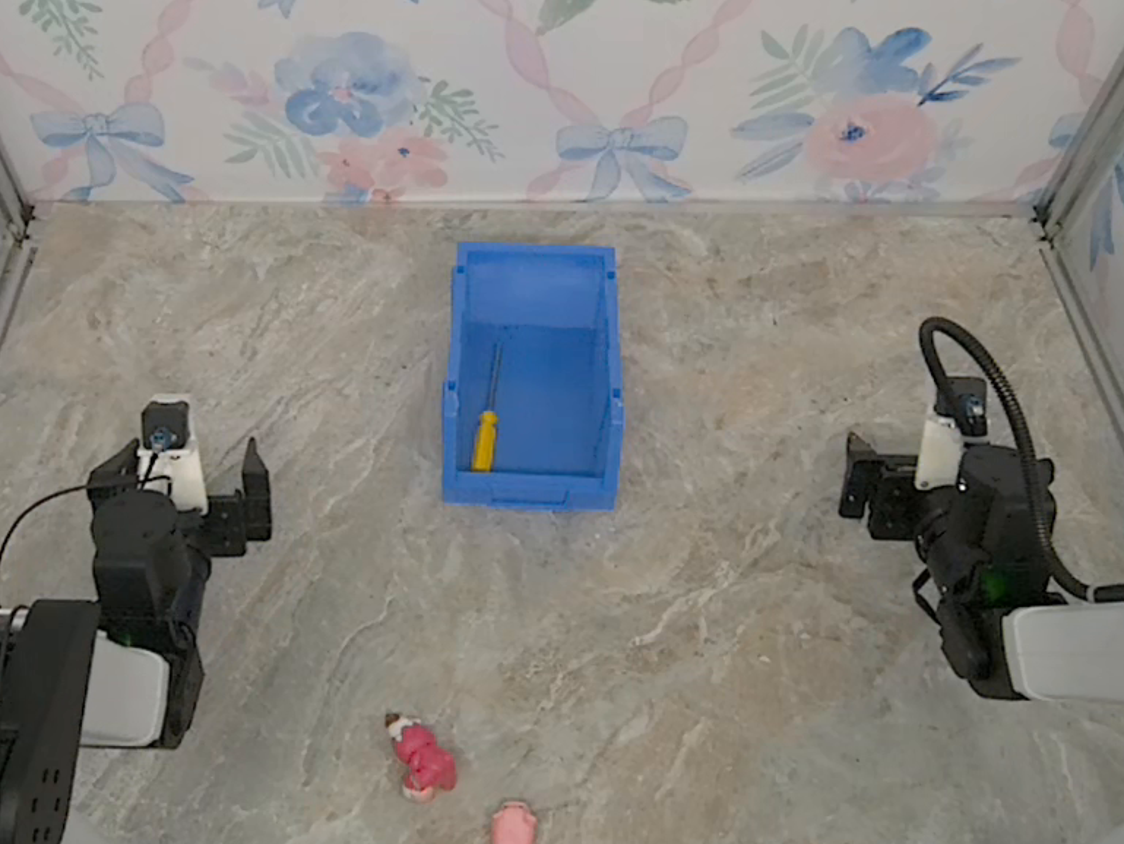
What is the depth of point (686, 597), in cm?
93.9
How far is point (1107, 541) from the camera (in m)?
0.972
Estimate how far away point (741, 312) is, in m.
1.134
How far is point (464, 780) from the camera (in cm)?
84.7
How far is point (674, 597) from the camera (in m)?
0.939
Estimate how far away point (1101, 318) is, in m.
1.182
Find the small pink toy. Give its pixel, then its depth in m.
(515, 831), 0.805 m
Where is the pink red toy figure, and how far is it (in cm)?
(427, 768), 81.9 cm
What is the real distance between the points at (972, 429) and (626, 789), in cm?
37.8
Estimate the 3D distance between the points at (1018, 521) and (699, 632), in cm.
29.4
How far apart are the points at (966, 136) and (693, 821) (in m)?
0.774
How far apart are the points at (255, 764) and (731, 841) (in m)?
0.369
